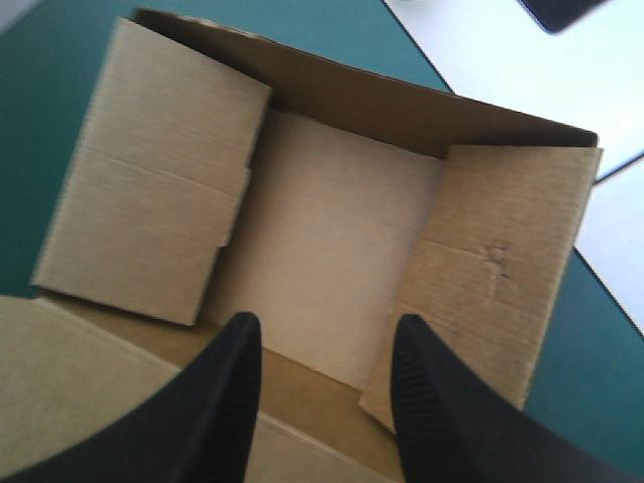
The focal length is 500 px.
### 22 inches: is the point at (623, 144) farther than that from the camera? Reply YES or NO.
NO

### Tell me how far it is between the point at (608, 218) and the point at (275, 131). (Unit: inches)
approx 10.1 inches

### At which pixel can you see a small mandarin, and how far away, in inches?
I can't answer that: there isn't a small mandarin in the photo.

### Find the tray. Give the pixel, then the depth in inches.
(332, 253), 15.1 inches

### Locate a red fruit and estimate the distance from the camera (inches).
I'd need a view that shows the red fruit, and this one doesn't.

